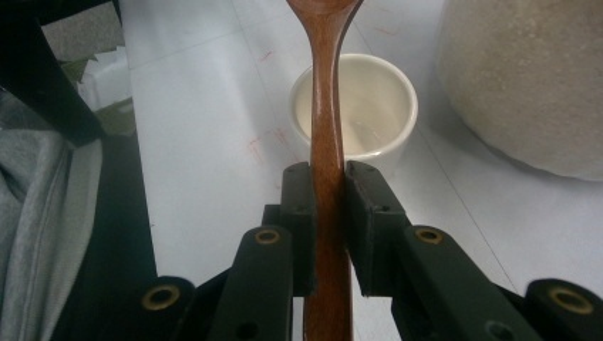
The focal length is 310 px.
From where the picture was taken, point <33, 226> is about 272 millimetres away.
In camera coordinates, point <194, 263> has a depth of 200 millimetres.
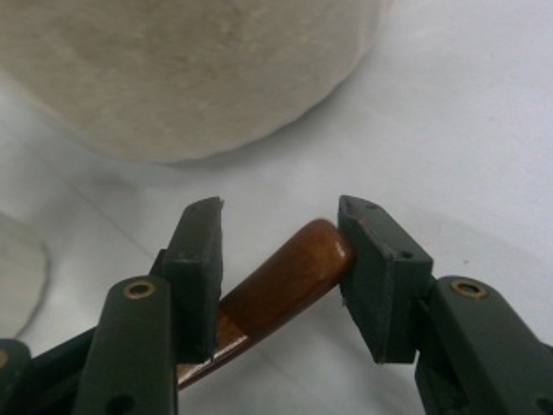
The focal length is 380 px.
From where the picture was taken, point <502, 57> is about 149 millimetres away.
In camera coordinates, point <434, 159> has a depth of 137 millimetres.
